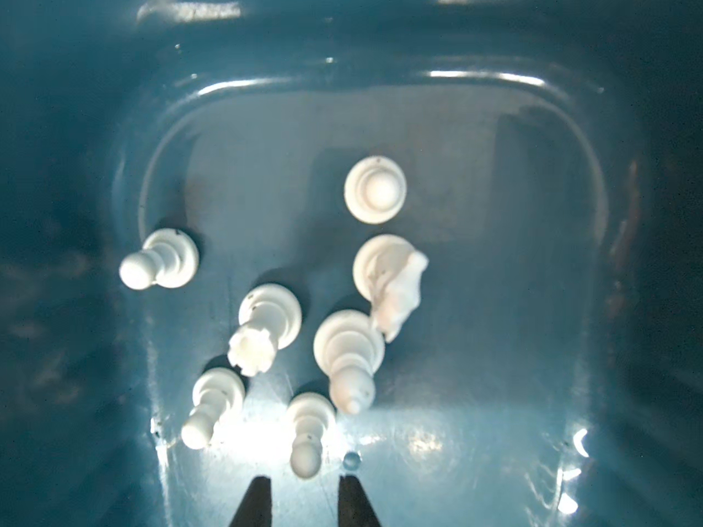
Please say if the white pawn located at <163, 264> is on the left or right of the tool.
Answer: left
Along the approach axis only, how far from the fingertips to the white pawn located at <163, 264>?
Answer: 0.029 m
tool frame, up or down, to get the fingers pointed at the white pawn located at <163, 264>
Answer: up
